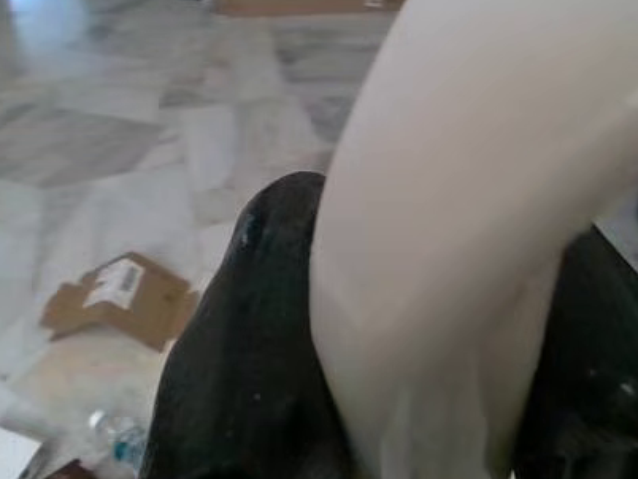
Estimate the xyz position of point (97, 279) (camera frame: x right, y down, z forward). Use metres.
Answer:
(-0.368, 0.066, 1.069)

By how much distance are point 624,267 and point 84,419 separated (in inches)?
38.36

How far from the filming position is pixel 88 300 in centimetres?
104.0

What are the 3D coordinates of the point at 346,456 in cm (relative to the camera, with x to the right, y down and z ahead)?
(0.3, 2.2, 6.8)

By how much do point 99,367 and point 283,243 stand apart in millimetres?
1011

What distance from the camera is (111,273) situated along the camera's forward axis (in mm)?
1058

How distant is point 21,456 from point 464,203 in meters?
0.942

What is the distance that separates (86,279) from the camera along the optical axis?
1.120 meters

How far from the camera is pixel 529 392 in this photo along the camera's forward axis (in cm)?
6.7

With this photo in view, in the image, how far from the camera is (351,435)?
0.215 ft

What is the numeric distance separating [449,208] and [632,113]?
0.019 m

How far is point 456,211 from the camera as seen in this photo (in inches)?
2.51

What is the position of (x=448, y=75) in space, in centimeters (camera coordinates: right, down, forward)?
(1.3, -1.7, 6.3)

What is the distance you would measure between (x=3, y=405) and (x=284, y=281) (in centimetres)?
103.4

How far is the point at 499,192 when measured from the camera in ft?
0.200

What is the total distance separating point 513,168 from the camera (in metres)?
0.060

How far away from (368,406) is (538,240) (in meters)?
0.023

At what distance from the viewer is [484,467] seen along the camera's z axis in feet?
0.230
